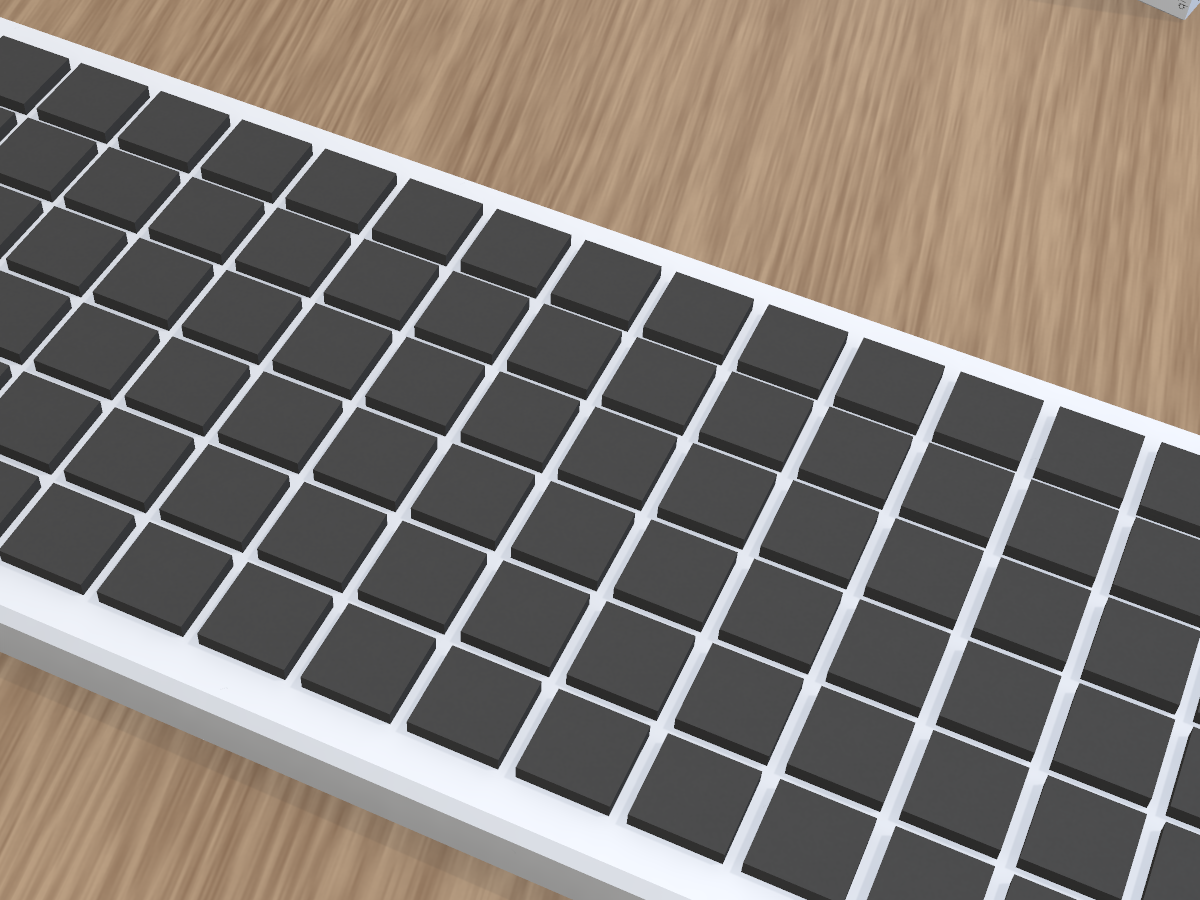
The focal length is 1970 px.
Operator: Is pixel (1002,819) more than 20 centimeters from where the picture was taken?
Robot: Yes.
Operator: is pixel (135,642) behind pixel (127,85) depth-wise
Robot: No.
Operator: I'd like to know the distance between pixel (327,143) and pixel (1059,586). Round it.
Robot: Just about 17 centimeters.
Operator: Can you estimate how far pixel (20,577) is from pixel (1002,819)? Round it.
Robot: They're about 16 centimeters apart.
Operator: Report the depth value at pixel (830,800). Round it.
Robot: 31 centimeters, roughly.
